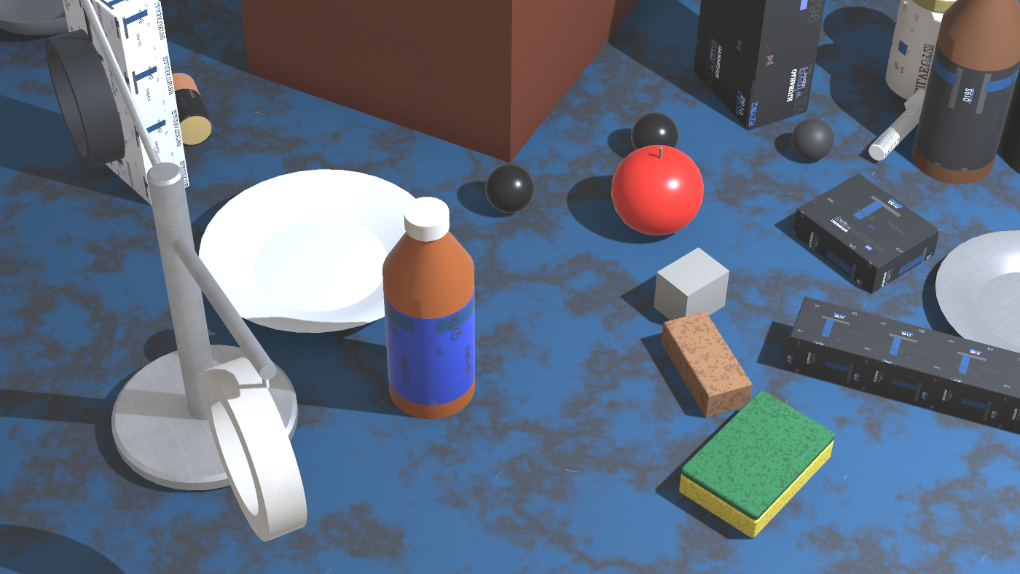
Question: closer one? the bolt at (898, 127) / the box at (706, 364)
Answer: box

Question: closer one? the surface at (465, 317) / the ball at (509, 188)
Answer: surface at (465, 317)

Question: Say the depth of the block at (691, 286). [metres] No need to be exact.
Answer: 1.3

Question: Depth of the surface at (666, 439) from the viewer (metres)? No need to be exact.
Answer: 1.2

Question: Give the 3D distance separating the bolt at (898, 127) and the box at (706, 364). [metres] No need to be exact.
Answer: 0.3

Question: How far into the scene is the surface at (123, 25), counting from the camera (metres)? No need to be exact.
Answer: 1.3

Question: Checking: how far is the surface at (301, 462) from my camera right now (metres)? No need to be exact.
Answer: 1.2

